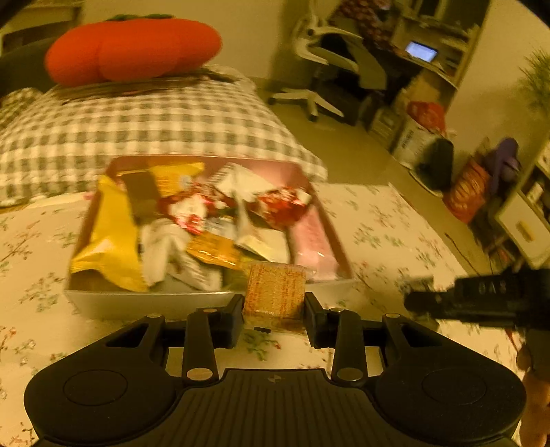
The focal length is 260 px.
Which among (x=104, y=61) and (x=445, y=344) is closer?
(x=445, y=344)

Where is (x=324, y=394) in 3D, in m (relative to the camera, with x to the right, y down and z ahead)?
(0.012, 0.038, 0.053)

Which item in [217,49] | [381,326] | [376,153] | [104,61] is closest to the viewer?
[381,326]

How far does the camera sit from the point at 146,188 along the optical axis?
0.23m

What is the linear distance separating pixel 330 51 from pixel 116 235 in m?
1.66

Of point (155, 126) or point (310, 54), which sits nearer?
point (155, 126)

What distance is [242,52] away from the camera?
5.464 ft

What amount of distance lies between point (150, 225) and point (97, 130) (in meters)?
0.19

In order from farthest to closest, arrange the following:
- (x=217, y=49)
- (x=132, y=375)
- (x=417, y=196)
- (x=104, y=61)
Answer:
1. (x=417, y=196)
2. (x=217, y=49)
3. (x=104, y=61)
4. (x=132, y=375)

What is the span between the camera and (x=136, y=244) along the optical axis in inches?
7.91

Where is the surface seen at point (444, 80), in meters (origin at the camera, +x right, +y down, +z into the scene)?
(1.170, -1.095, 1.241)

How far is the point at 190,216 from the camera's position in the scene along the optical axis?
20.6 centimetres

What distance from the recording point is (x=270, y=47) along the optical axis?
1.69 meters

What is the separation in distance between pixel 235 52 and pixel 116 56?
1.85 metres

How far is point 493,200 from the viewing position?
108.6 centimetres

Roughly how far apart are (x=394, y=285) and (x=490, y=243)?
1.30 m

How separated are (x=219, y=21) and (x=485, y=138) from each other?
1.99m

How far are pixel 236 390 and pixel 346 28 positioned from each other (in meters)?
1.93

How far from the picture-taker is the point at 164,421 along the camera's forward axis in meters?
0.04

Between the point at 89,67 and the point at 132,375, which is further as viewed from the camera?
the point at 89,67

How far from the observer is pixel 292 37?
51.40 inches

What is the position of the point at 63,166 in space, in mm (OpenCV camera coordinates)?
(-274, -92, 237)

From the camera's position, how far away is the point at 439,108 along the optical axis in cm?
123.7
